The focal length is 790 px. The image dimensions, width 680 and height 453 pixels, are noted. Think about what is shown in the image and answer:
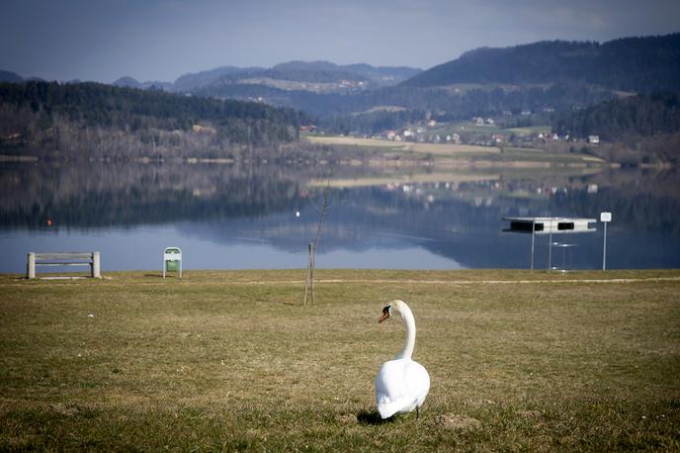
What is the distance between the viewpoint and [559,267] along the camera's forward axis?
164ft

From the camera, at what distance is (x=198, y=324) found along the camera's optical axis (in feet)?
69.1

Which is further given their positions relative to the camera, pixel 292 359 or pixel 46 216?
pixel 46 216

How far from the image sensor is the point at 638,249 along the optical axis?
61.8m

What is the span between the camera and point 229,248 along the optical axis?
200ft

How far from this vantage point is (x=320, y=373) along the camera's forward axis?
16.0 meters

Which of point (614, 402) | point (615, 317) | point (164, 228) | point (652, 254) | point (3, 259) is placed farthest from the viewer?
point (164, 228)

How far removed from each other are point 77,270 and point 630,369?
3026cm

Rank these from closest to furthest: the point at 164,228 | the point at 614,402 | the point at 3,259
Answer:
the point at 614,402 → the point at 3,259 → the point at 164,228

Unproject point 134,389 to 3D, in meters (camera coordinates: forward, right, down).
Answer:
(14.41, -3.74, 2.96)

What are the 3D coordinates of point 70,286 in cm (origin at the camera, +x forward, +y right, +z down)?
(2777, -946, 210)

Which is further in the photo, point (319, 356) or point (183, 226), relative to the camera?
point (183, 226)

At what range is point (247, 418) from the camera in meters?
10.4

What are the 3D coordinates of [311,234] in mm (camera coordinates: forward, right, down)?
(69938, -2493, 744)

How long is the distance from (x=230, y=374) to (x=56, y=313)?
8.58m

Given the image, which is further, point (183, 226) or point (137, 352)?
point (183, 226)

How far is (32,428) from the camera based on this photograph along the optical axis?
380 inches

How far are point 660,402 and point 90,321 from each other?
14565 mm

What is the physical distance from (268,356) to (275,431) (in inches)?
307

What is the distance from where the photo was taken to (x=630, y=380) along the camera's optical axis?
1570 centimetres

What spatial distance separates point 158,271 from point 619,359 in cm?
2332

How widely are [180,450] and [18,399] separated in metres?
5.50

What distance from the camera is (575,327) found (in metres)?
21.3
